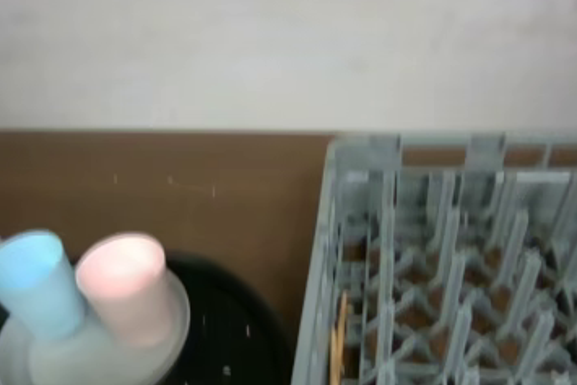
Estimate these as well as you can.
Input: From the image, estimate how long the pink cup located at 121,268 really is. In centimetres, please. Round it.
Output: It's about 10 centimetres long.
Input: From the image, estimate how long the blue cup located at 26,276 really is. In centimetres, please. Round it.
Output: It's about 10 centimetres long.
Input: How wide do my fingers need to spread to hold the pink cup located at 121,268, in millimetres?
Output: Roughly 67 millimetres.
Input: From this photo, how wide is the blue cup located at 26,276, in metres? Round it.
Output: Roughly 0.06 metres.
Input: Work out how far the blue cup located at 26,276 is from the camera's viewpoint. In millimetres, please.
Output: I'd say 491 millimetres.
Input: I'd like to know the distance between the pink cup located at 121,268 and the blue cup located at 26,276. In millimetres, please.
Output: About 98 millimetres apart.
